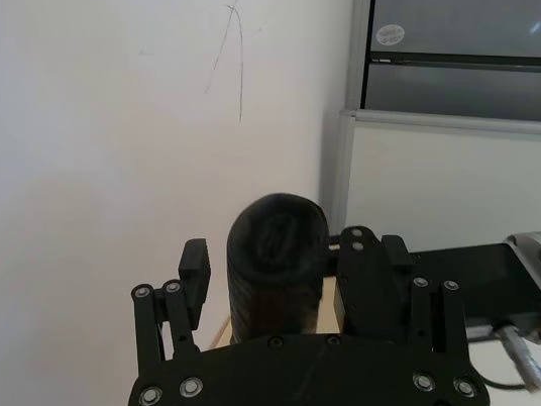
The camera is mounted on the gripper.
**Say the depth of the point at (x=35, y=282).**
approx. 9.8 inches

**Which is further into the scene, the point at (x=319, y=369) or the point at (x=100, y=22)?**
the point at (x=100, y=22)

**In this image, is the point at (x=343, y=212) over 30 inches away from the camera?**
yes

